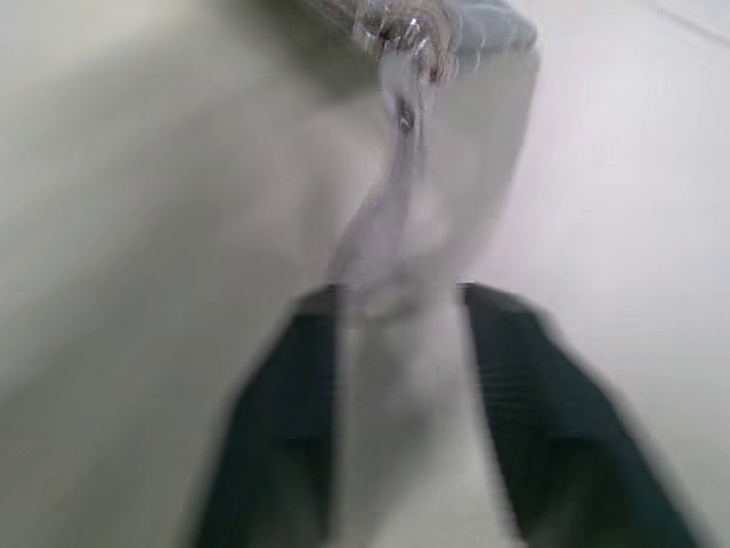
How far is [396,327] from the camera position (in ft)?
0.35

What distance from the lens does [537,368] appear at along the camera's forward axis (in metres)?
0.07

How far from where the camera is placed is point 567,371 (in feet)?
0.23
